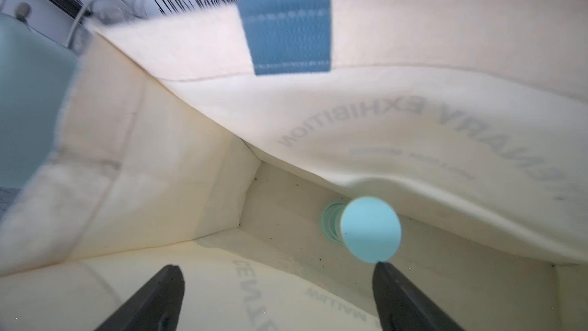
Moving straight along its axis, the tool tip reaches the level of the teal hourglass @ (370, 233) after 6 cm.
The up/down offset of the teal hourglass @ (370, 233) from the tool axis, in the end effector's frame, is 4 cm down.
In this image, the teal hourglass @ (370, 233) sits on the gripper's right.
